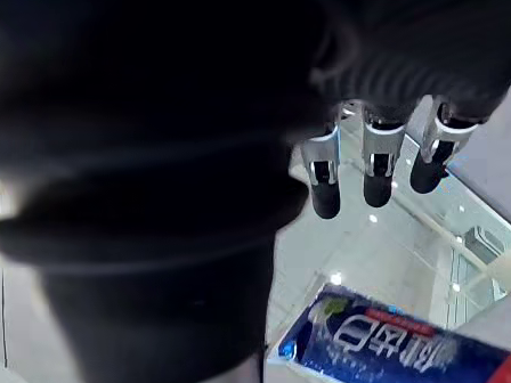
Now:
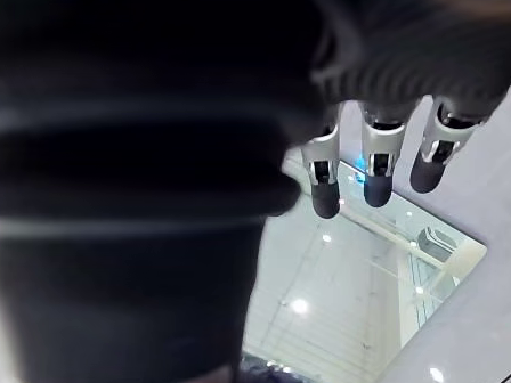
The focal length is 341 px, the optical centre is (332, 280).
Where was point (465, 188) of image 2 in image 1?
out of view
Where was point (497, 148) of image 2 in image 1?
out of view
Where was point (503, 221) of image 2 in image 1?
out of view
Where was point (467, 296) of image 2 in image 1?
out of view
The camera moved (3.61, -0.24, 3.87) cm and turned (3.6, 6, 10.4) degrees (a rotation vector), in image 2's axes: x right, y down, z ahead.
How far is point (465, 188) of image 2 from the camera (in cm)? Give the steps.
Match in image 1: out of view, so can't triangulate
Depth: about 48.0 cm
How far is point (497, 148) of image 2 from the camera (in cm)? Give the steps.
Match in image 1: out of view, so can't triangulate
Depth: about 44.7 cm
